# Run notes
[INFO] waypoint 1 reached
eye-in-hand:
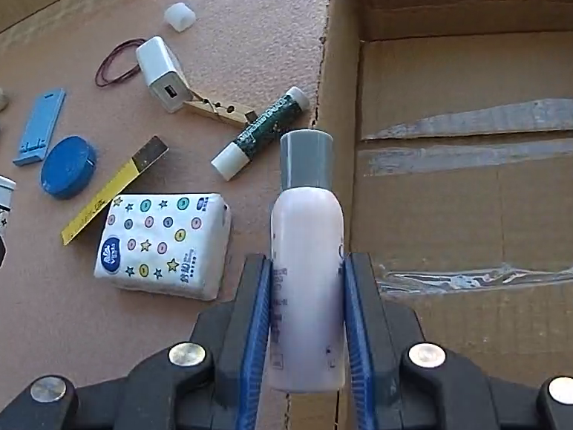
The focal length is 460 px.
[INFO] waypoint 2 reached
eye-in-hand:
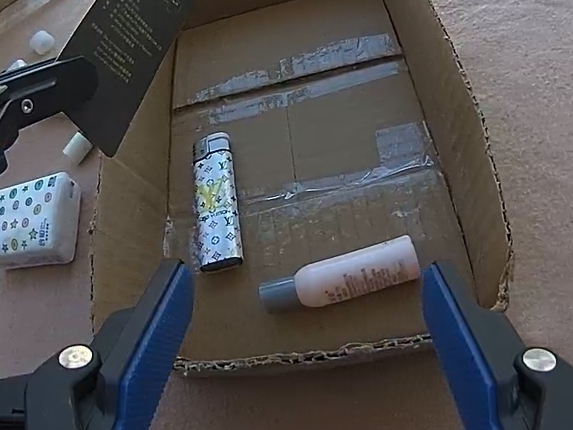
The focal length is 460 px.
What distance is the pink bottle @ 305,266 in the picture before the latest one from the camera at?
Approximately 11.2 centimetres.

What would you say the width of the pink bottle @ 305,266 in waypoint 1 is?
Approximately 1.9 centimetres.

